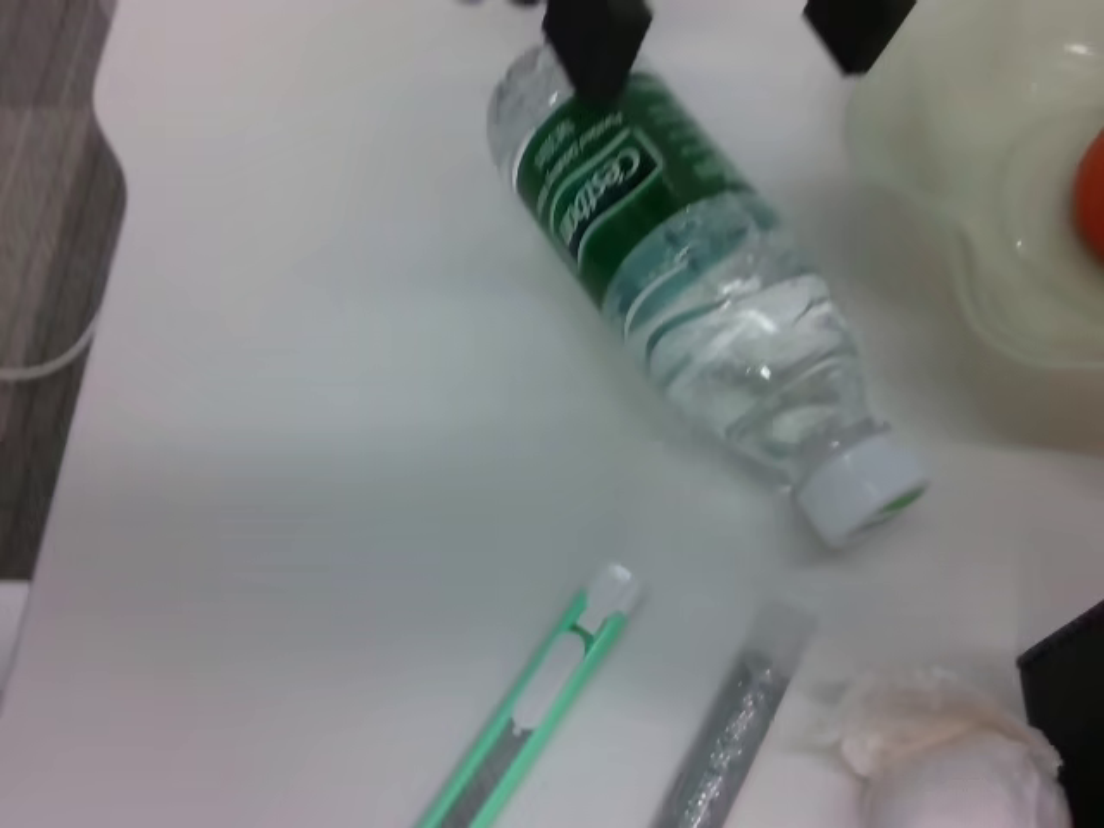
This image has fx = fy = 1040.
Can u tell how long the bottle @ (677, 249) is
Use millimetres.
about 177 mm
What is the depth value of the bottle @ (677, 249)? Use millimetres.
about 289 mm
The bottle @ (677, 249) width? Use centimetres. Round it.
about 5 cm
